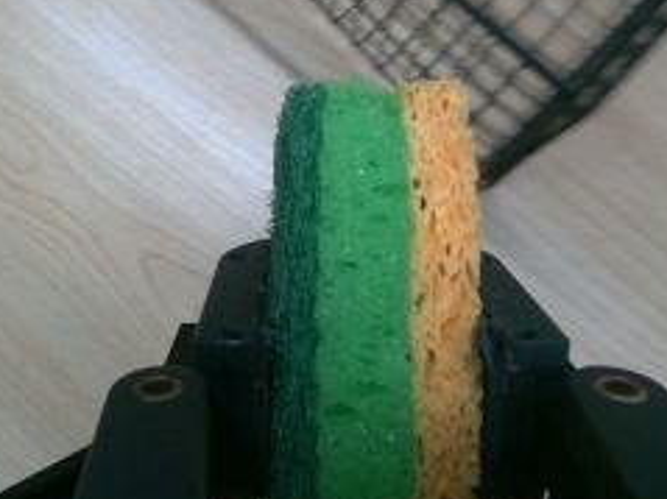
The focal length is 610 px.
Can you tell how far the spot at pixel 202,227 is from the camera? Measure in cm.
That's 22.0 cm.
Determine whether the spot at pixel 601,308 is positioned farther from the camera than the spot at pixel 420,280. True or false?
True
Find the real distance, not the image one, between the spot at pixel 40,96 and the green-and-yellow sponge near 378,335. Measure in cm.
Roughly 20.3 cm.
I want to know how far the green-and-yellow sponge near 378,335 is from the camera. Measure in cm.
Looks like 7.1 cm.
